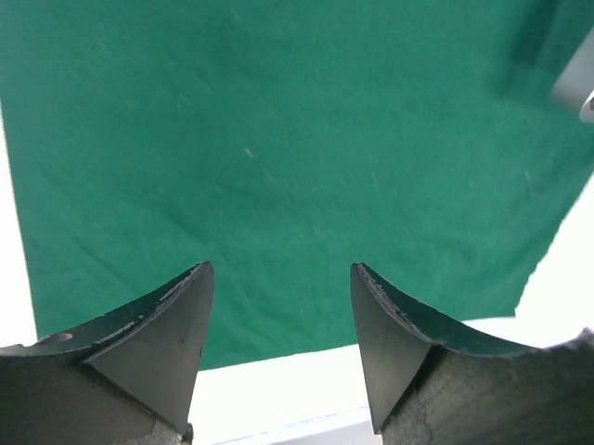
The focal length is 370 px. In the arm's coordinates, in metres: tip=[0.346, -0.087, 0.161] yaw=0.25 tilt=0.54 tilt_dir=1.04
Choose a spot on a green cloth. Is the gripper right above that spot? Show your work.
Green cloth: at (281, 141)
Where the gripper would land: (215, 161)
Error right in the picture ≈ 0.052 m
Error up in the picture ≈ 0.009 m
Picture right, in the arm's axes = (cos(yaw), sin(yaw)) = (cos(0.25), sin(0.25)) = (0.969, 0.247)
Picture up, in the arm's axes = (-sin(yaw), cos(yaw)) = (-0.247, 0.969)
Move = error right × picture right + error up × picture up = 0.052 × (0.969, 0.247) + 0.009 × (-0.247, 0.969) = (0.048, 0.022) m
Target = tip + move = (0.346, -0.087) + (0.048, 0.022) = (0.394, -0.065) m
Length of the move = √(0.048² + 0.022²) = 0.053 m
Lined up (within 0.02 m)? 0.053 ≥ 0.02, so no
